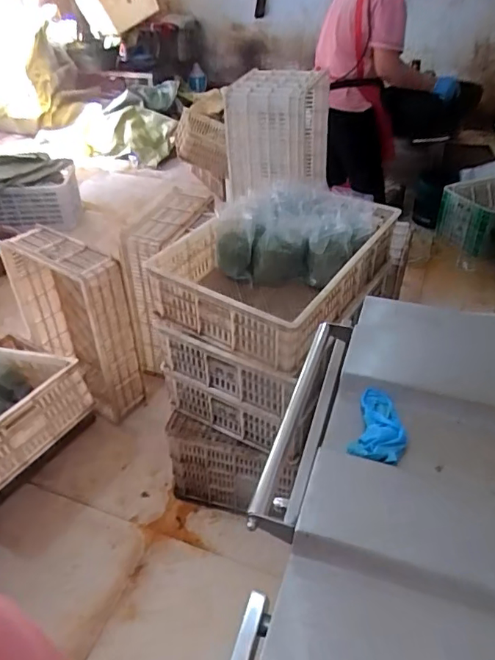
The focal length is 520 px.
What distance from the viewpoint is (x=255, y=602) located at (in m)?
0.617

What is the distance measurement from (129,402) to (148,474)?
1.187ft

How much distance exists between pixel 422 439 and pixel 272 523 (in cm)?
26.2

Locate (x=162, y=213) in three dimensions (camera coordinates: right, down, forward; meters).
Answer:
(-0.340, -0.467, 2.076)

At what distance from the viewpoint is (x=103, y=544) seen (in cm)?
167.1

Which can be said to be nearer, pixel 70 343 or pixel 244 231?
pixel 244 231

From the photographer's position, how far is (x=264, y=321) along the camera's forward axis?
1.202 meters

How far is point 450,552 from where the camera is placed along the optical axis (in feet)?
1.980

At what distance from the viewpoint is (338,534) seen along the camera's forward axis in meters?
0.612

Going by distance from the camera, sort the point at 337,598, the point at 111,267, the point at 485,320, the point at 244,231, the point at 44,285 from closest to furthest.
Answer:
the point at 337,598 < the point at 485,320 < the point at 244,231 < the point at 111,267 < the point at 44,285

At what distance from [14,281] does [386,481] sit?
6.064 ft

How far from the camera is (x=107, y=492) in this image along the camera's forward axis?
5.947 feet

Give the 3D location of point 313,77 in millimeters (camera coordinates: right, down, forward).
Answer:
(232, -890, 1827)

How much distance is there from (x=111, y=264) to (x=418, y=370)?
1121 mm

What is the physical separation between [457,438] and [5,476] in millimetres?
1187

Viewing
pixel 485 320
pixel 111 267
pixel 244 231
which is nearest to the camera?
pixel 485 320

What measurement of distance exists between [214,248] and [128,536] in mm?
976

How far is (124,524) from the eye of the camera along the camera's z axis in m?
1.726

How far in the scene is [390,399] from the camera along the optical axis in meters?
0.803

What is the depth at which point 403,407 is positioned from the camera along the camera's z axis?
2.592ft

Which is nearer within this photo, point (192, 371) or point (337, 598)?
point (337, 598)

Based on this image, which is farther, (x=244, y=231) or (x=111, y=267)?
(x=111, y=267)

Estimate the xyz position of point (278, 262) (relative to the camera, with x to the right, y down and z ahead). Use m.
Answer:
(0.094, -0.204, 1.555)
